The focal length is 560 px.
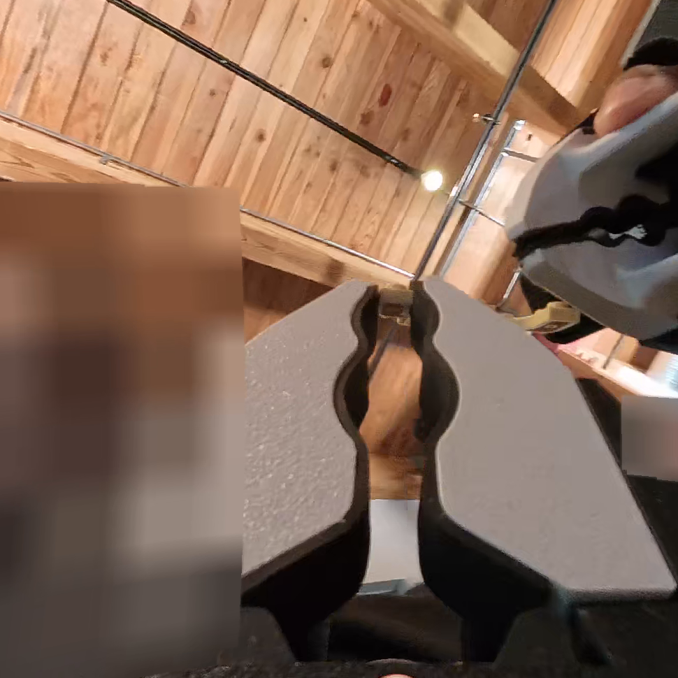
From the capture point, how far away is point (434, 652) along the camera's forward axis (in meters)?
0.304

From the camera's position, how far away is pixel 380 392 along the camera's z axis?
3.688 metres

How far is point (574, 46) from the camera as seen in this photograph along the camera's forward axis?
10.439ft

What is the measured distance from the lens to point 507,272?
12.318ft

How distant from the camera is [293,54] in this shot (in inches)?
97.76

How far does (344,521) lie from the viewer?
0.072 m

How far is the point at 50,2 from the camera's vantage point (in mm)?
2053

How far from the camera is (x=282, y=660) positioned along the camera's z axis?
0.191ft

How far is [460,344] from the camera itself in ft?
0.330
